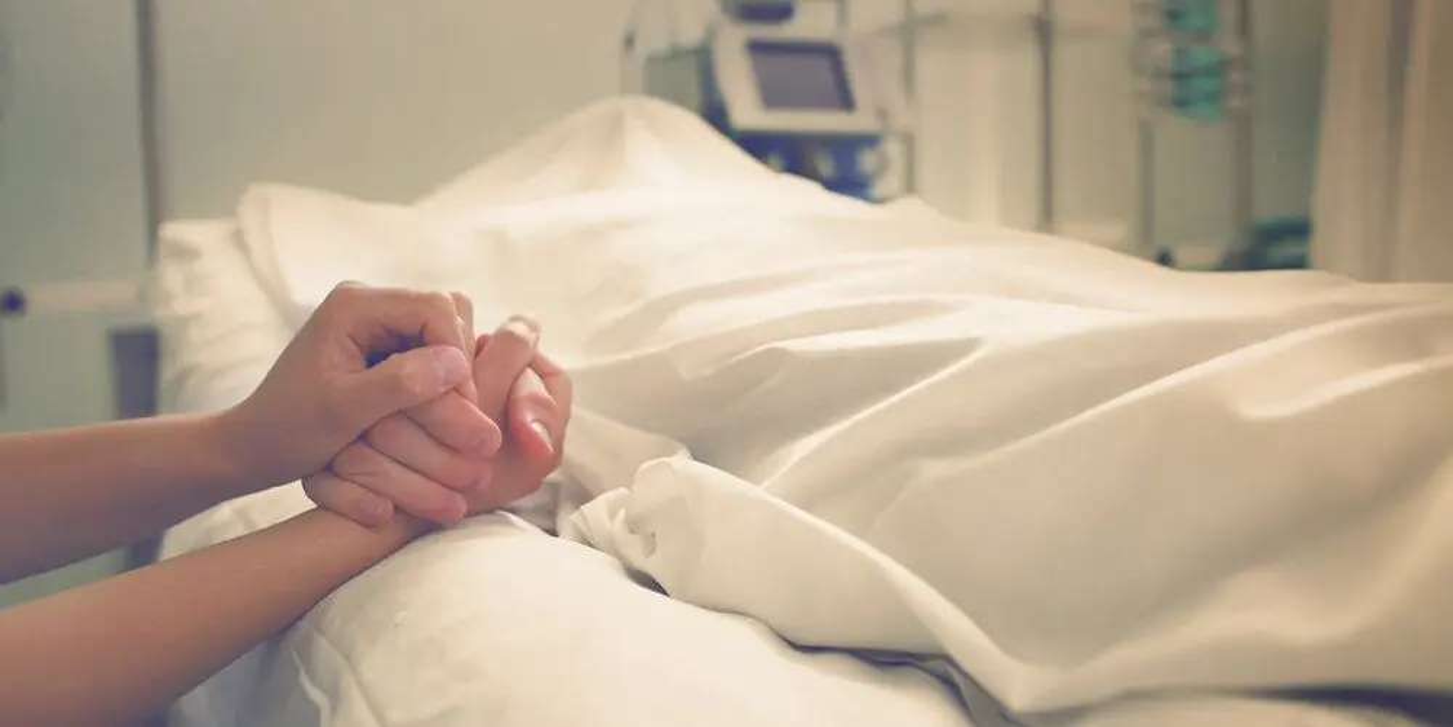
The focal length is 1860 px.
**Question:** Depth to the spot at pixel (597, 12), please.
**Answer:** Close to 322 centimeters.

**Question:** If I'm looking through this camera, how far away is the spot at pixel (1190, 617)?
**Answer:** Depth: 110 centimeters.

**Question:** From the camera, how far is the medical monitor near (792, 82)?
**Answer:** It's about 293 centimeters away.

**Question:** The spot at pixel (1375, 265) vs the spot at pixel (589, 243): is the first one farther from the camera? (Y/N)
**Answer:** Y.

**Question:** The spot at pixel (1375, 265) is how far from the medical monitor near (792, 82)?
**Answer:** Around 111 centimeters.

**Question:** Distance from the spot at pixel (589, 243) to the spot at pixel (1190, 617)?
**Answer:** 75 centimeters

